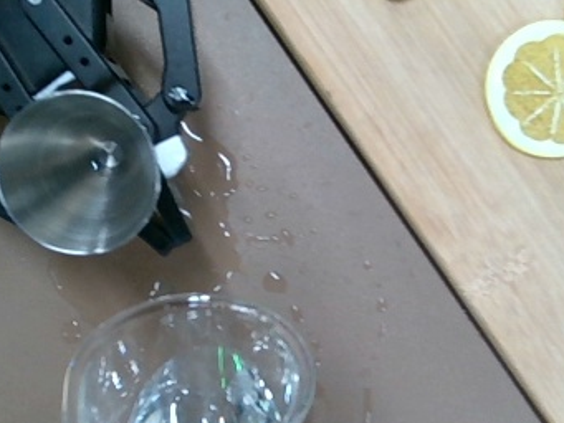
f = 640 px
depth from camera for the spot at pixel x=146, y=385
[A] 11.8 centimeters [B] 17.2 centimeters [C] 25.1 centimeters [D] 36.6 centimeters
[B] 17.2 centimeters
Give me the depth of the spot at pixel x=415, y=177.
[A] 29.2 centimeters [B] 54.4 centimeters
[A] 29.2 centimeters
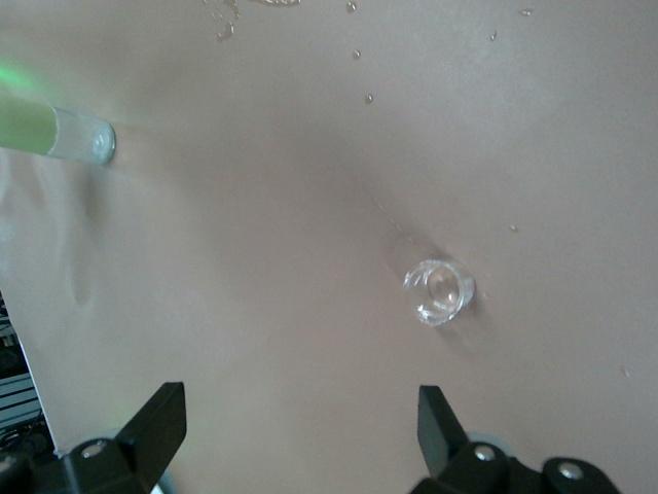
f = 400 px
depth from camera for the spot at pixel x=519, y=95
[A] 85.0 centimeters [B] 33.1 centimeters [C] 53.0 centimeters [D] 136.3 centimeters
[B] 33.1 centimeters
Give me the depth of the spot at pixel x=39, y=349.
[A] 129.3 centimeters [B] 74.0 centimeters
[B] 74.0 centimeters
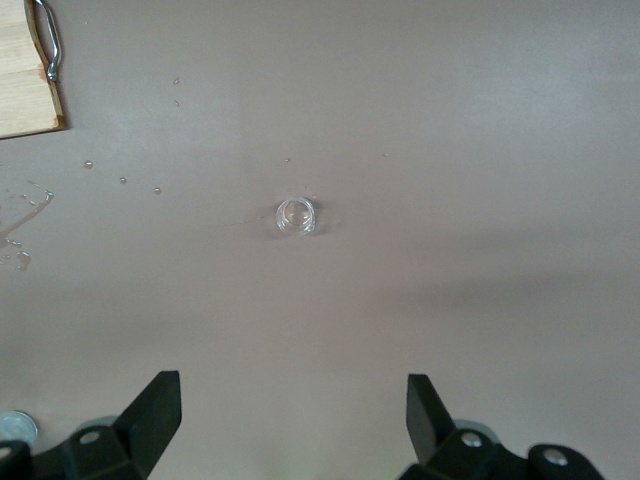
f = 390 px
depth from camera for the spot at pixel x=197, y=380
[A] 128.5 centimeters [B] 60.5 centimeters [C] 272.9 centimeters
[B] 60.5 centimeters
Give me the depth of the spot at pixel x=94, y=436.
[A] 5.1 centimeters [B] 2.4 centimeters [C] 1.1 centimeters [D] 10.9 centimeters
[D] 10.9 centimeters
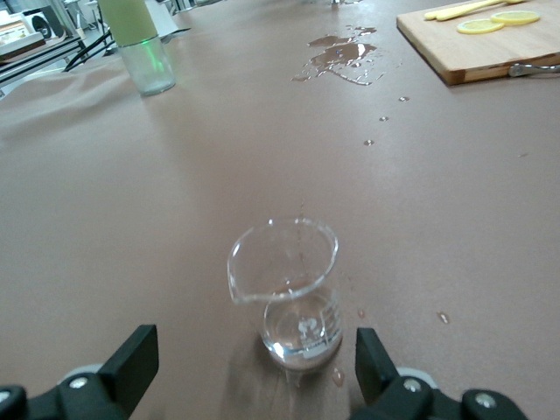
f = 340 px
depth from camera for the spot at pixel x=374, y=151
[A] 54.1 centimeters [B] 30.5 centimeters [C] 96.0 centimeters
[B] 30.5 centimeters
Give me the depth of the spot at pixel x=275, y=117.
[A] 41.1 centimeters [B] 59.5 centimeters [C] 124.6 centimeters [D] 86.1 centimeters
[A] 41.1 centimeters
